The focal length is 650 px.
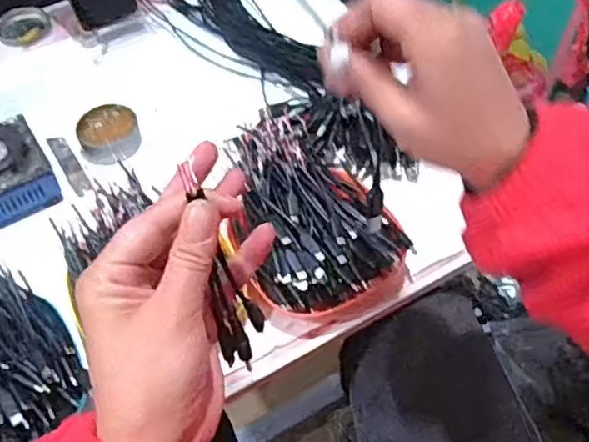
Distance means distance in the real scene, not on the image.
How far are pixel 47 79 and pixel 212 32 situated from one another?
204mm

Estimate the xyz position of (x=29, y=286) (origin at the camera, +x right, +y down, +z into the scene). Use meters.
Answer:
(-0.217, 0.053, 0.516)

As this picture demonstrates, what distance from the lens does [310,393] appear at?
103.1cm

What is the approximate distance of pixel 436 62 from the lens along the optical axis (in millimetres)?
321

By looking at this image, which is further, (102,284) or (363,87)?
(363,87)

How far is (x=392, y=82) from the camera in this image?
351 mm

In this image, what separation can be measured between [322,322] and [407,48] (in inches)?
10.61

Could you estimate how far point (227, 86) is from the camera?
2.366ft

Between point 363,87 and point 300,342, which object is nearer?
point 363,87

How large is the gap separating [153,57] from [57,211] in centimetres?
26.5

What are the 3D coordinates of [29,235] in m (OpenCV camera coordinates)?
(-0.229, 0.012, 0.543)

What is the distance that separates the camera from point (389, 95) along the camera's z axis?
1.156 feet

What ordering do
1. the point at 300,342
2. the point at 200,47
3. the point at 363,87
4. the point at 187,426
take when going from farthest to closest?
1. the point at 200,47
2. the point at 300,342
3. the point at 363,87
4. the point at 187,426

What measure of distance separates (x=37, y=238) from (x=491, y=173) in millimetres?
382

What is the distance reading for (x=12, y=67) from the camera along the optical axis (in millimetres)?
735

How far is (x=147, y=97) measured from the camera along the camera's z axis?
2.346 feet

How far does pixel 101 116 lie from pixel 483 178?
0.441 meters

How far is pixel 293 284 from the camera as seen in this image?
0.520 meters

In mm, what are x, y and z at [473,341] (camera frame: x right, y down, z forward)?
(147, 99, 558)

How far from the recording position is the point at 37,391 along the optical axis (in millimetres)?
460

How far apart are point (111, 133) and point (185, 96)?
10.6 cm

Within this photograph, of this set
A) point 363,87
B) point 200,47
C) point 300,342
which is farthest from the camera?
point 200,47

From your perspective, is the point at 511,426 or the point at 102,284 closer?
the point at 102,284
